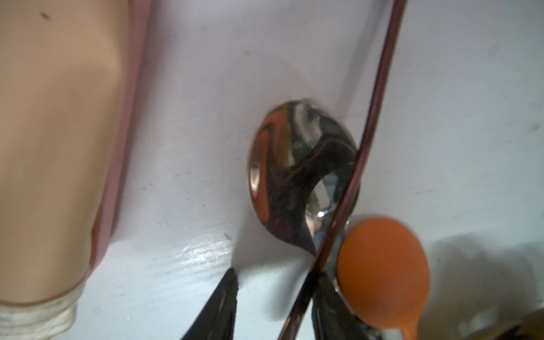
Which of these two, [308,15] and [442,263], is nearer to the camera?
[308,15]

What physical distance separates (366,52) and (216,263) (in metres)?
0.10

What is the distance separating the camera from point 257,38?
6.2 cm

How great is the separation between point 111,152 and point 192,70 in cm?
3.9

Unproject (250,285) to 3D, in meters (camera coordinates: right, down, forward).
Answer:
(-0.009, 0.050, 0.088)

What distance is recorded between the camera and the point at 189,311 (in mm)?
93

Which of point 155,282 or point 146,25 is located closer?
point 146,25

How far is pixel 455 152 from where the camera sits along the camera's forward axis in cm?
7.2

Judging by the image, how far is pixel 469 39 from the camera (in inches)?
2.44

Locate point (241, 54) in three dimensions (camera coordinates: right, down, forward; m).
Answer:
(-0.010, -0.035, 0.063)

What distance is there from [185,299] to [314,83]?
10.5 cm

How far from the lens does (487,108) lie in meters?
0.07

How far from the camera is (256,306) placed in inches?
3.60

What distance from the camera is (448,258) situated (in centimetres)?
8.4

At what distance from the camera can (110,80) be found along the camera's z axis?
58mm

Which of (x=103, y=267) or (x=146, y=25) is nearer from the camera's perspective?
(x=146, y=25)

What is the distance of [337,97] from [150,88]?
0.07 metres

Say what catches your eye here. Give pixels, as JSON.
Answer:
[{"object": "shiny spoon bowl", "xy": [282, 176]}, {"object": "orange spoon", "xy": [382, 265]}, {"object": "thin dark-red spoon handle", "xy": [374, 118]}]
